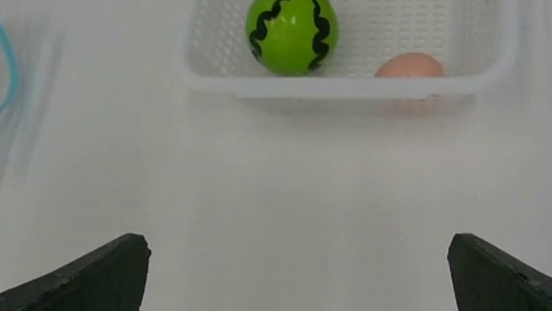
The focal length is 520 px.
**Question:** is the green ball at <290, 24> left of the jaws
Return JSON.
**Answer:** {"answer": true}

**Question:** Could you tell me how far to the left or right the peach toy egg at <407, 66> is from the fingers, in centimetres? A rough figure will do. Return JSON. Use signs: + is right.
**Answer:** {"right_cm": 8}

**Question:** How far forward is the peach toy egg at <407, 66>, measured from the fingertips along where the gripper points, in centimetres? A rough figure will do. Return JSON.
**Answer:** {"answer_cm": 26}

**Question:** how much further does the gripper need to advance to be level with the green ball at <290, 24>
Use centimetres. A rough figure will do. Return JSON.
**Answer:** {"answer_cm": 29}

